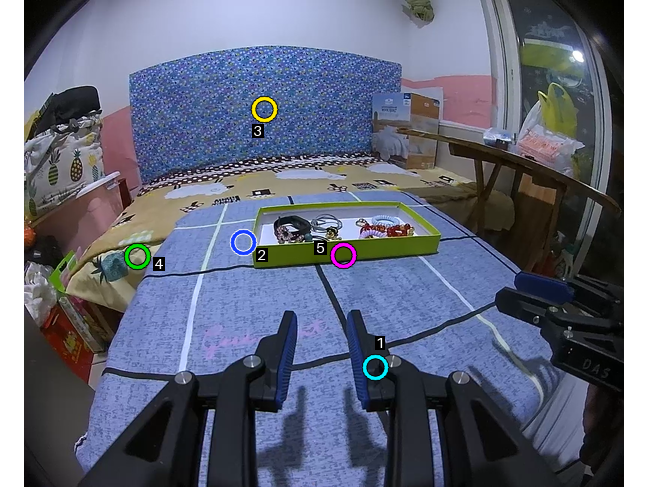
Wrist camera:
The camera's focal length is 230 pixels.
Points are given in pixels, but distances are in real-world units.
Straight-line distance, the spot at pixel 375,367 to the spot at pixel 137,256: 66.6 centimetres.
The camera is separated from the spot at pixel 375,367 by 7.4 centimetres.
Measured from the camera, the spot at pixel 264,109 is 122.3 centimetres away.
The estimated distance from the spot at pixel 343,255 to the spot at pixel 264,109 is 137.4 centimetres.
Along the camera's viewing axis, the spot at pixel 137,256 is 48.7 centimetres out.
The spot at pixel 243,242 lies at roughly 35.8 centimetres from the camera.
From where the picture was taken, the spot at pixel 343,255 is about 30.6 centimetres away.
